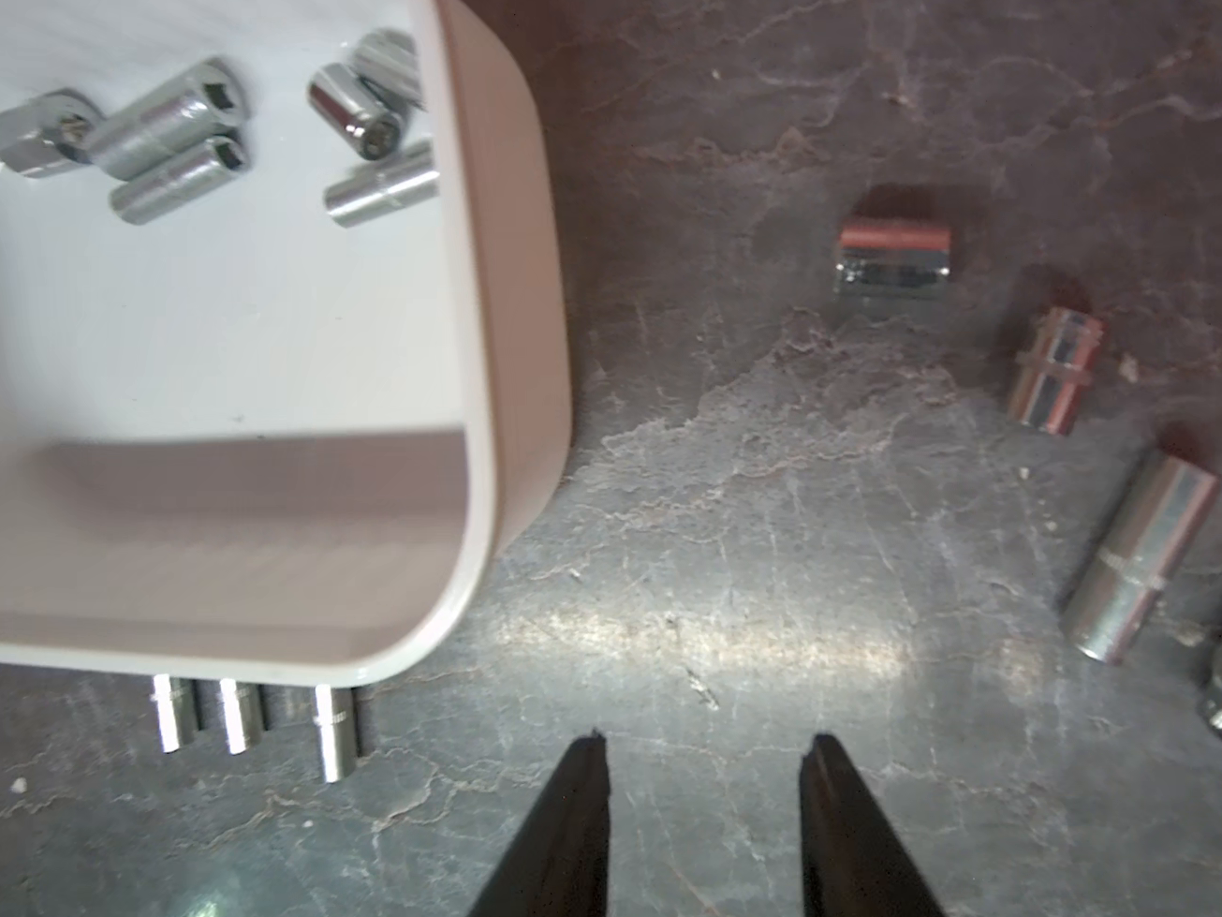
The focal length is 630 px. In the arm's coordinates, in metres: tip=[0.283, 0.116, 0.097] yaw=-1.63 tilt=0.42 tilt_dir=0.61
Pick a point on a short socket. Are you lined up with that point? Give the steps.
Short socket: pixel (41, 130)
Going straight down, the gripper lands at: (782, 568)
Offset right in the image ≈ -0.241 m
Offset up in the image ≈ 0.120 m
Image right, in the arm's axes = (cos(yaw), sin(yaw)) = (cos(-1.63), sin(-1.63)) = (-0.059, -0.998)
Image up, in the arm's axes = (-sin(yaw), cos(yaw)) = (0.998, -0.059)
Move = offset right × image right + offset up × image up = -0.241 × (-0.059, -0.998) + 0.120 × (0.998, -0.059) = (0.134, 0.233) m
Goal = tip + move = (0.283, 0.116) + (0.134, 0.233) = (0.417, 0.349) m
Distance to move = √(0.134² + 0.233²) = 0.269 m
Lined up (within 0.02 m)? 0.269 ≥ 0.02, so no
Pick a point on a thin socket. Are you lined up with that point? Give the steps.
Thin socket: pixel (191, 107)
Going straight down, the gripper lands at: (782, 568)
Offset right in the image ≈ -0.175 m
Offset up in the image ≈ 0.122 m
Image right, in the arm's axes = (cos(yaw), sin(yaw)) = (cos(-1.63), sin(-1.63)) = (-0.059, -0.998)
Image up, in the arm's axes = (-sin(yaw), cos(yaw)) = (0.998, -0.059)
Move = offset right × image right + offset up × image up = -0.175 × (-0.059, -0.998) + 0.122 × (0.998, -0.059) = (0.132, 0.167) m
Goal = tip + move = (0.283, 0.116) + (0.132, 0.167) = (0.415, 0.283) m
Distance to move = √(0.132² + 0.167²) = 0.213 m
Lined up (within 0.02 m)? 0.213 ≥ 0.02, so no
